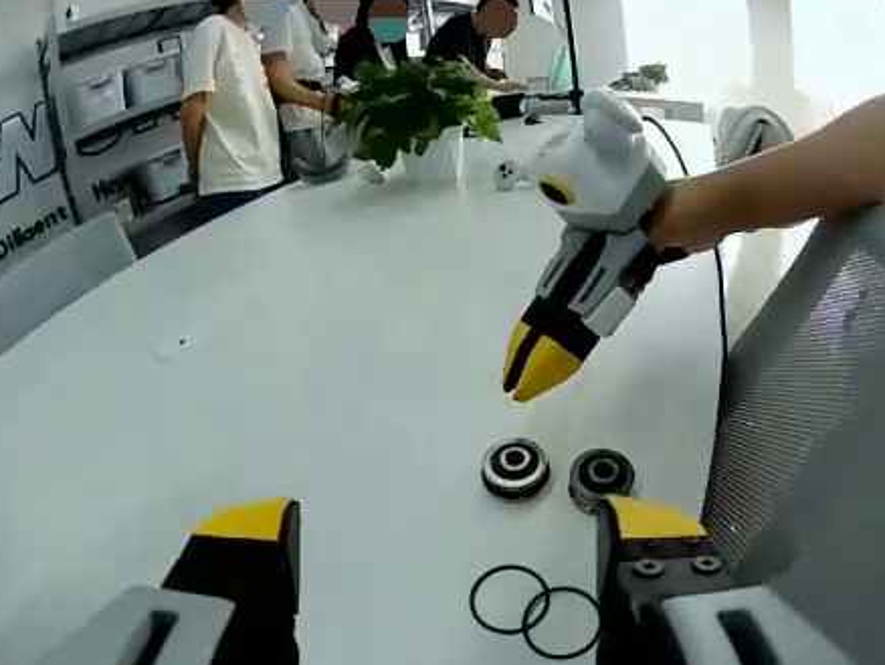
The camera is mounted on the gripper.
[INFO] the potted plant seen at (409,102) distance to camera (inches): 31.4
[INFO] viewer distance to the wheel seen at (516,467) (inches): 10.1
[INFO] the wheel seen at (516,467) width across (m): 0.044
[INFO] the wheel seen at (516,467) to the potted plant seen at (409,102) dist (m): 0.769
